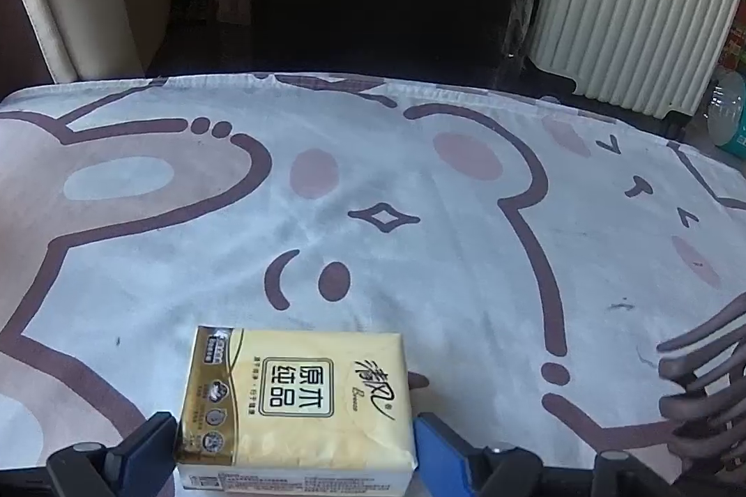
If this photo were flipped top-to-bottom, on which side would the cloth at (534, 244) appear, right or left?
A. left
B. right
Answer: B
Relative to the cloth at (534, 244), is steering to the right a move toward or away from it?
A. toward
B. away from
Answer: A
